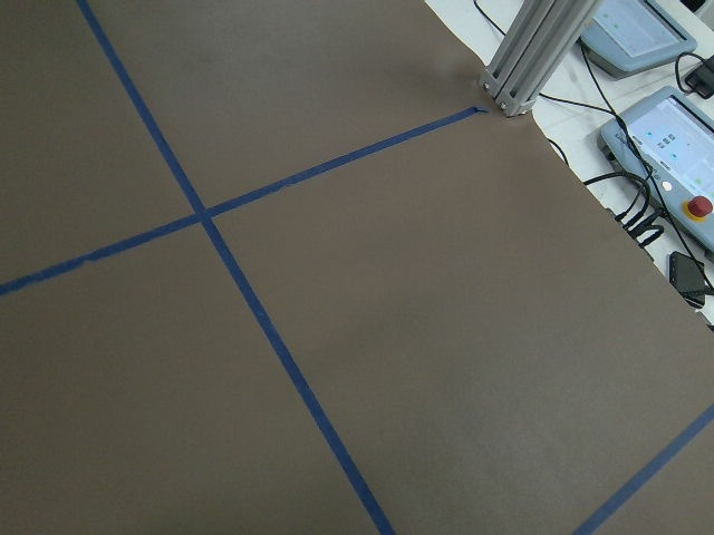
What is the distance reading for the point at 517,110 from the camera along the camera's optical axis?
0.600 m

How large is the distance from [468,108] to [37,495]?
1.807 ft

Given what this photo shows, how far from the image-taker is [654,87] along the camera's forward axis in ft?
2.895

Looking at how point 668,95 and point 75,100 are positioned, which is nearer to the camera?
point 75,100

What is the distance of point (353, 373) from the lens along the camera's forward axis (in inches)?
16.96

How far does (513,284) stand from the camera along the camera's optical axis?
508 mm

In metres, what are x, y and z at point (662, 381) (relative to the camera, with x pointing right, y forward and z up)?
(0.291, 0.493, -0.111)

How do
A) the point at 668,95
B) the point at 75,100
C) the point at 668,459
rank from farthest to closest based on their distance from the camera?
1. the point at 668,95
2. the point at 75,100
3. the point at 668,459

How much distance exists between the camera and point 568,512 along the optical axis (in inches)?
16.42

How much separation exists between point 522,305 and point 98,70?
0.482 meters

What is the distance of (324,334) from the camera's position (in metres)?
0.441

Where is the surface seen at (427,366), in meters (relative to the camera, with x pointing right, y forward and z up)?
(0.060, 0.449, -0.087)

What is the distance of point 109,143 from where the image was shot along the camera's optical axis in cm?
48.2

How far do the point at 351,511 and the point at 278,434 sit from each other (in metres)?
0.079

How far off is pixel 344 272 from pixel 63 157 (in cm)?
27.4

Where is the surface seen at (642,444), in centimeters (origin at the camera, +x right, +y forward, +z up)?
(25.3, 45.9, -15.9)

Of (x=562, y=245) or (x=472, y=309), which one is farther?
(x=562, y=245)

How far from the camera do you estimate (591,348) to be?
1.619 feet

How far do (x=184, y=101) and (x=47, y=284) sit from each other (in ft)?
0.739

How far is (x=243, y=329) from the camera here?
1.404ft

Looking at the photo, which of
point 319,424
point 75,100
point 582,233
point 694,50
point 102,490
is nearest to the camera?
point 102,490

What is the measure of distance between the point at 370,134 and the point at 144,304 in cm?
29.0

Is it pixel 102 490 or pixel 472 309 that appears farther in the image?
pixel 472 309
